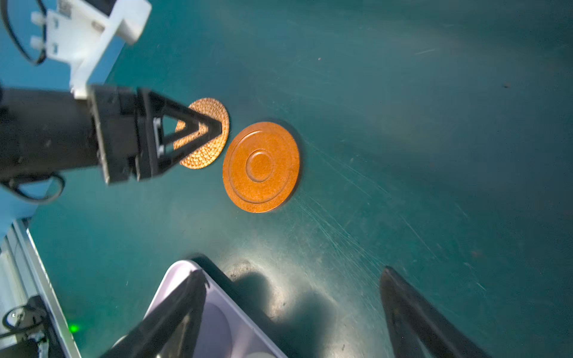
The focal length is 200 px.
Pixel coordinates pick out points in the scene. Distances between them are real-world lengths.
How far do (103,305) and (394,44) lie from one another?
1.773ft

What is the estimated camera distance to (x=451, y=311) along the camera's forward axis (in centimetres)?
17.1

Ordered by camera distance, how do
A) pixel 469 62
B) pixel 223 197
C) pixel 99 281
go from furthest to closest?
pixel 99 281 > pixel 223 197 > pixel 469 62

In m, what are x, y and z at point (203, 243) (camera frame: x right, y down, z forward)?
(-0.115, 0.099, 0.274)

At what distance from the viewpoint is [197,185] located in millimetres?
297

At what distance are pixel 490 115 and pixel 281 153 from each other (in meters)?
0.209

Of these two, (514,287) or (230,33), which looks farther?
(230,33)

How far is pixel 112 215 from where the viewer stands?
35.2cm

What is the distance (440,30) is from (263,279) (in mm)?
325

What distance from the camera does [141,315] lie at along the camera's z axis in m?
0.288

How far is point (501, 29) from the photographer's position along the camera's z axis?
0.198m

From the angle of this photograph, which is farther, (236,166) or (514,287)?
(236,166)

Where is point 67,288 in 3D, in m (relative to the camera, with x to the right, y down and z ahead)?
(-0.389, 0.204, 0.356)

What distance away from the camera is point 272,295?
0.745 feet

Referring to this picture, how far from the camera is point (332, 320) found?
0.660 ft

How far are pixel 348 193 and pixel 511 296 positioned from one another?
0.144 m

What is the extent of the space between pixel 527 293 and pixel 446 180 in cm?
9.5

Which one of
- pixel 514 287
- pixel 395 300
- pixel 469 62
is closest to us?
pixel 395 300

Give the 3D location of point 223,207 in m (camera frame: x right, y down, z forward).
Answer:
(-0.086, 0.054, 0.273)

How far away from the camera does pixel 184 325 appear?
76 mm

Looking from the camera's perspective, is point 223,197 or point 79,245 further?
point 79,245

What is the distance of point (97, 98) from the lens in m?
0.132

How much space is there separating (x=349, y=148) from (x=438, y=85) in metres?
0.106
